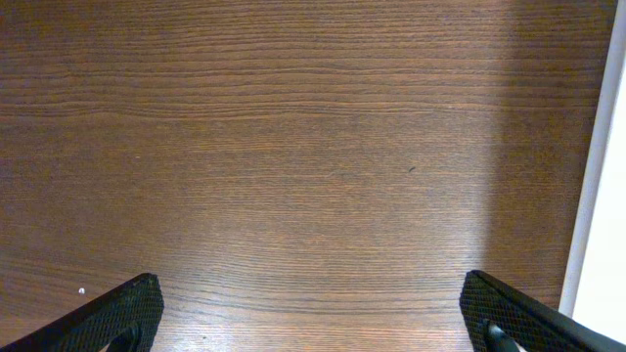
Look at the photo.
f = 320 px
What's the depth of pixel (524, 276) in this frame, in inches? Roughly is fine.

10 inches

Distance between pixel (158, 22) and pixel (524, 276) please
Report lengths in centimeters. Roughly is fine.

33 centimeters

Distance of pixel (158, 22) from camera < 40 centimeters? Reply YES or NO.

YES

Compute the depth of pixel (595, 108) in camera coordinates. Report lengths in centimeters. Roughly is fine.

22 centimeters

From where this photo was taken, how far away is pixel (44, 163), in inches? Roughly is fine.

10 inches

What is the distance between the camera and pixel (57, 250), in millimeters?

271 millimeters

